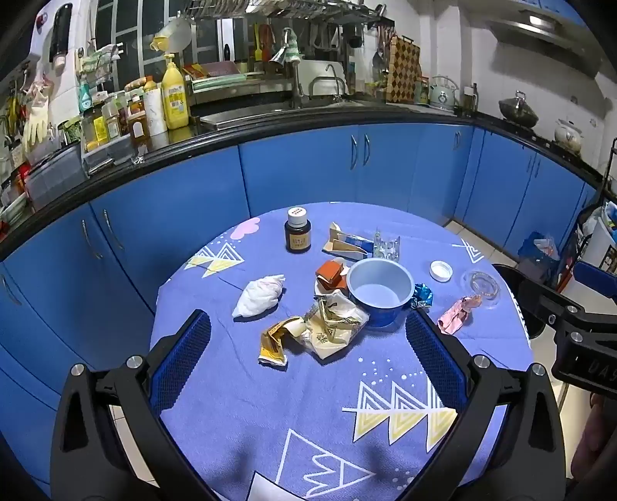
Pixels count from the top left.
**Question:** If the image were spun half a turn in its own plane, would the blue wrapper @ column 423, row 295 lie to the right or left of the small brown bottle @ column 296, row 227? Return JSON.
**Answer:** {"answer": "left"}

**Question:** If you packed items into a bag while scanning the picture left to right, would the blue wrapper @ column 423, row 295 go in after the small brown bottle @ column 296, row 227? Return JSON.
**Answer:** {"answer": "yes"}

